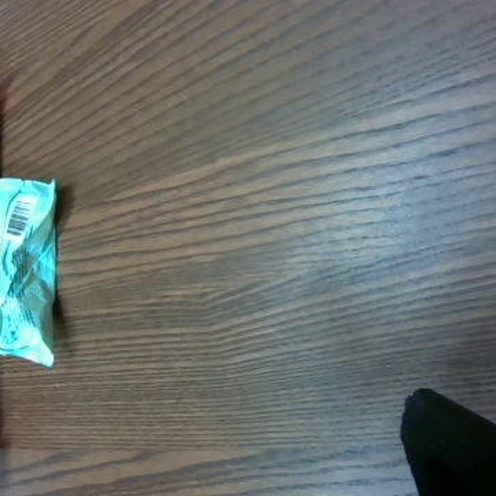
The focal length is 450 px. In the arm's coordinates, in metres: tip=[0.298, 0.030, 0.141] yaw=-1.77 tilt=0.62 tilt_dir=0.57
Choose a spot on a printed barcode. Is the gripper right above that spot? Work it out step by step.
Printed barcode: at (25, 201)
Going straight down, the gripper lands at: (324, 315)
Error right in the picture: about -0.191 m
Error up in the picture: about 0.065 m
Picture right, in the arm's axes = (cos(yaw), sin(yaw)) = (cos(-1.77), sin(-1.77)) = (-0.198, -0.980)
Picture up, in the arm's axes = (-sin(yaw), cos(yaw)) = (0.980, -0.198)
Move = error right * picture right + error up * picture up = -0.191 * (-0.198, -0.980) + 0.065 * (0.980, -0.198) = (0.102, 0.174) m
Goal = tip + move = (0.298, 0.030) + (0.102, 0.174) = (0.400, 0.204) m
Length of the move = sqrt(0.102^2 + 0.174^2) = 0.202 m
Lined up (within 0.02 m)? 0.202 >= 0.02, so no
